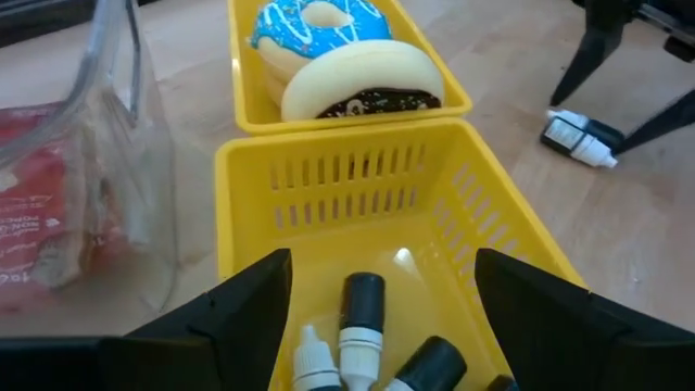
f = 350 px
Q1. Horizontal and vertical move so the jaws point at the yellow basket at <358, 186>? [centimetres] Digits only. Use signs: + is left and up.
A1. (0.6, 0.3)

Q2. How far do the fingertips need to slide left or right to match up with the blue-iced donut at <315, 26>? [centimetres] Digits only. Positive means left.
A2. 3.0

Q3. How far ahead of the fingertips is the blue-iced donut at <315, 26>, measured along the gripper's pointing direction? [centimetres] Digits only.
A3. 12.1

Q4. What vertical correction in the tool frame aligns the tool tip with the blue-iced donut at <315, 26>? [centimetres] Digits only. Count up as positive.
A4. 7.9

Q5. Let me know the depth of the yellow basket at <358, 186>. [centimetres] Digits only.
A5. 17.1

